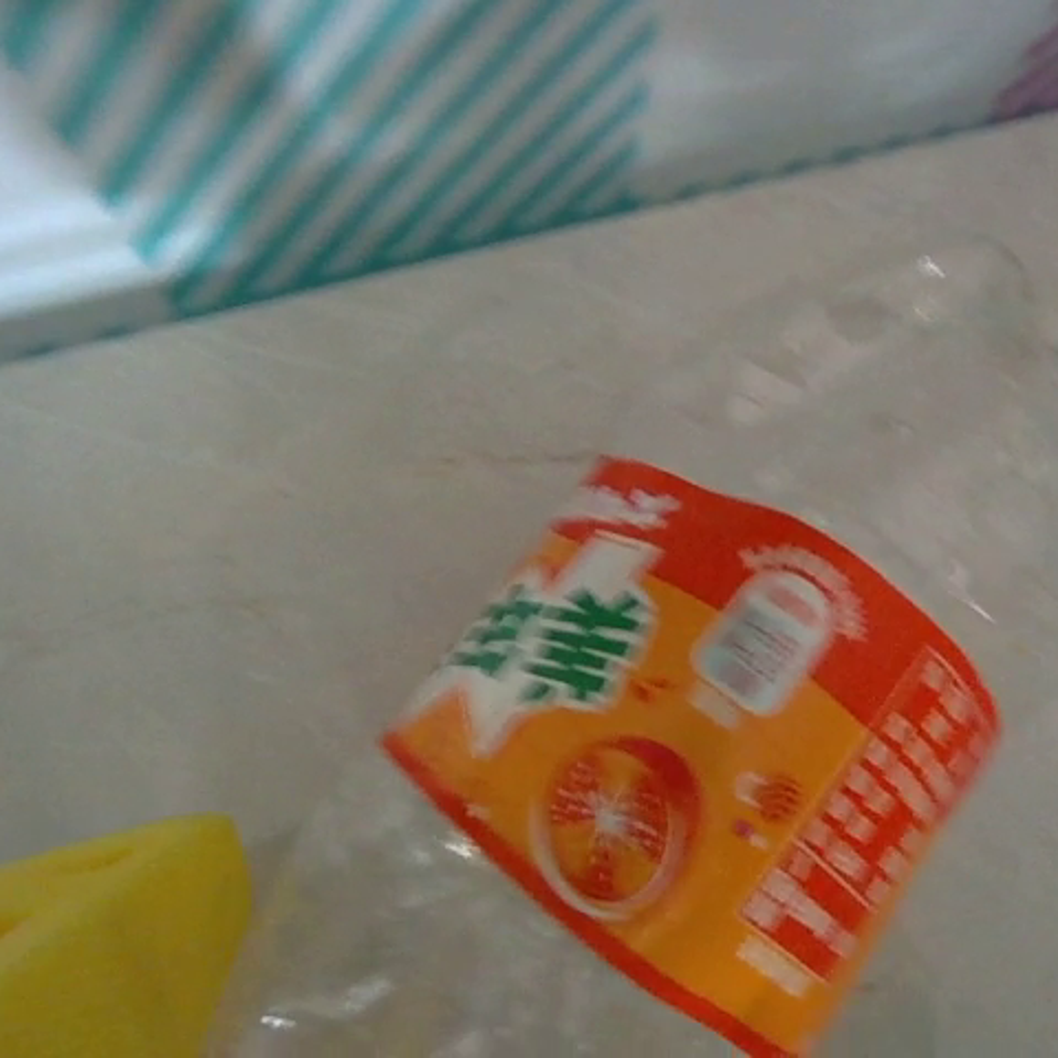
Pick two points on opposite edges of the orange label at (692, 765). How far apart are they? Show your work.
True span ≈ 4.2 cm
Edges: (570, 928), (851, 554)
Span in pixels = √((851 − 570)² + (928 − 554)²) = 468 px
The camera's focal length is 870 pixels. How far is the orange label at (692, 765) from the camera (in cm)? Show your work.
Depth = focal length × true span ÷ span in pixels = 870 × 4.2 ÷ 468 = 7.8 cm
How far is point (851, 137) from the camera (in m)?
0.176
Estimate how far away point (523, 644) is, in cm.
8.7
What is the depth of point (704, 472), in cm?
14.4
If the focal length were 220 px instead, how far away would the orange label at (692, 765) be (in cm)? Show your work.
Depth = focal length × true span ÷ span in pixels = 220 × 4.2 ÷ 468 = 2.0 cm
